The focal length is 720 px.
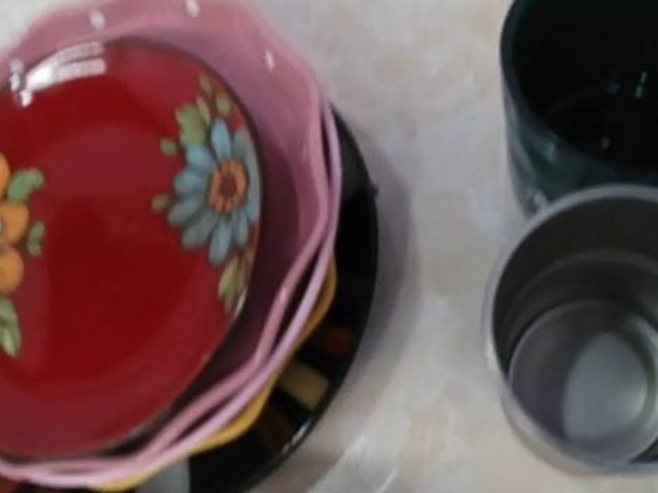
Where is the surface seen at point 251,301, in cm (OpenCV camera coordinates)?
(-2.4, 1.7, 22.0)

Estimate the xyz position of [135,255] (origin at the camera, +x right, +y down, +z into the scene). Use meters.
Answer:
(-0.068, 0.003, 0.248)

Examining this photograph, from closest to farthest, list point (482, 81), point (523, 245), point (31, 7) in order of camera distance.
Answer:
point (523, 245)
point (482, 81)
point (31, 7)

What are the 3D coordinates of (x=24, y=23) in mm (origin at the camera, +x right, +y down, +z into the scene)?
(-179, -133, 396)

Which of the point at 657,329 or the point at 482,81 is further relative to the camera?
the point at 482,81

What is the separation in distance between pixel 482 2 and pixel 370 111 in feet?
0.253

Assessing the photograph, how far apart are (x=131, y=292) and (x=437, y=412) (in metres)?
0.121

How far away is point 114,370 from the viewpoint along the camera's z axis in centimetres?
23.3

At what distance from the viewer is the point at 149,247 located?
0.812ft

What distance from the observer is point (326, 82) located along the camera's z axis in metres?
0.331

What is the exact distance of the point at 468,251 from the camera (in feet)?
0.942

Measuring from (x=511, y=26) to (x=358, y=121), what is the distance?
0.353 ft

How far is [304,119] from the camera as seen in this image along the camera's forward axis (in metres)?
0.239

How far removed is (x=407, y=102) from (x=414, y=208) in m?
0.052

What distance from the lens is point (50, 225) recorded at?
0.264 m

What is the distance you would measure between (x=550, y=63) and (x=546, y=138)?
71 mm

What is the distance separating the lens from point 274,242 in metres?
0.226

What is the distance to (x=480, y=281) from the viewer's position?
11.10 inches

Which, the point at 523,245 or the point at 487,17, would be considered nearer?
the point at 523,245

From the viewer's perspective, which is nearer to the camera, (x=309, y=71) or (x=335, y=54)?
(x=309, y=71)

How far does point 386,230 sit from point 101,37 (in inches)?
5.72

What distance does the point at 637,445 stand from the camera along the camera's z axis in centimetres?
24.3

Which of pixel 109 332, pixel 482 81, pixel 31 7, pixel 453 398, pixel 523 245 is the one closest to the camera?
pixel 523 245
